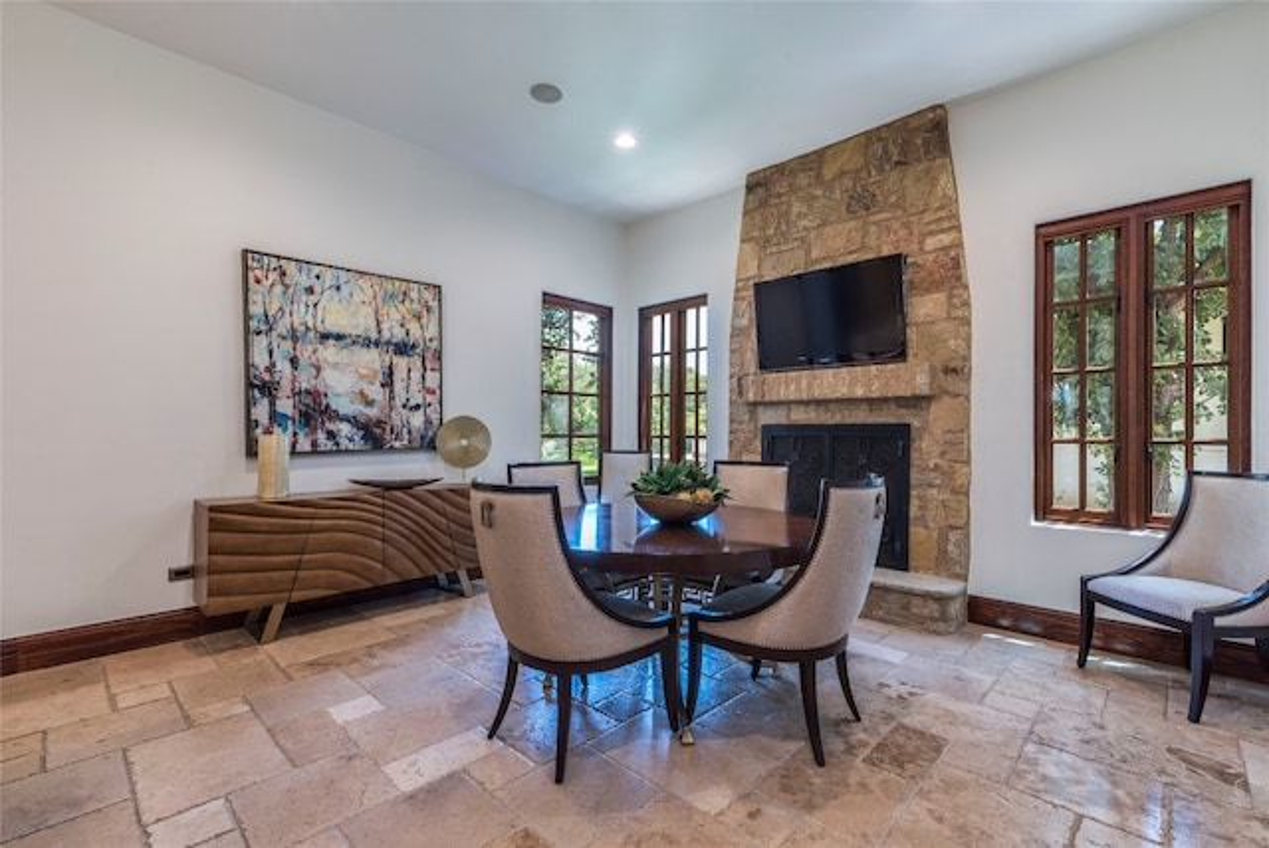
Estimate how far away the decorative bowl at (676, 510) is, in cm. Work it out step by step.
Edge pixels: (634, 499), (717, 507)
Real size ~ 34.2 cm
Apparent size = sqrt((717 - 634)**2 + (507 - 499)**2) = 83 px
Focal length ~ 580 px
Distance from the camera = focal length * real size / apparent size = 580 * 34.2 / 83 = 239.0 cm
